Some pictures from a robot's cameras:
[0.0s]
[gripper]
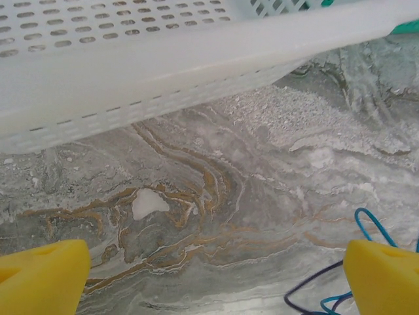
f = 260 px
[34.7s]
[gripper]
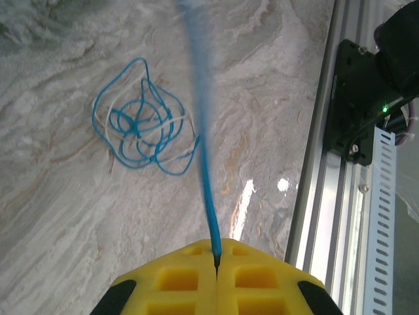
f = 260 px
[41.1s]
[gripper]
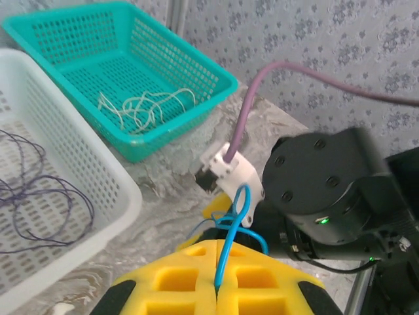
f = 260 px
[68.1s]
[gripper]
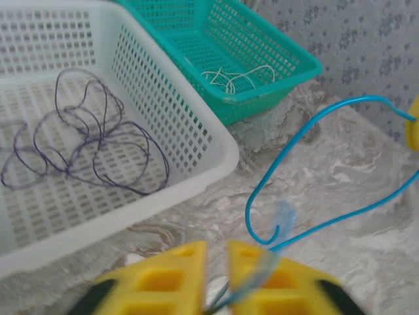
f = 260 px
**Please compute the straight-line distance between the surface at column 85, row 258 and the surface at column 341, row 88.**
Approximately 68.8 centimetres.

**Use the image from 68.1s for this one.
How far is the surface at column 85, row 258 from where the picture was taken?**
Approximately 26.2 centimetres.

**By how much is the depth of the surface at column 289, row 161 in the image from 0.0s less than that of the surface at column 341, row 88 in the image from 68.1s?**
48.4 centimetres.

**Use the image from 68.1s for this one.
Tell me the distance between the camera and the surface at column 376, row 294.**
Approximately 32.5 centimetres.

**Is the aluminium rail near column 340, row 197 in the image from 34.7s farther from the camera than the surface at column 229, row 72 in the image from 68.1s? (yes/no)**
No.

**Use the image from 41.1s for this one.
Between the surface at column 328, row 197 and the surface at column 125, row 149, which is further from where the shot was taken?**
The surface at column 125, row 149.

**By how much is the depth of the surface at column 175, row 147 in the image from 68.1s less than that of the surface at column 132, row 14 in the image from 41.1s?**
22.9 centimetres.

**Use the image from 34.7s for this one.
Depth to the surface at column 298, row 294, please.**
Approximately 5.7 centimetres.

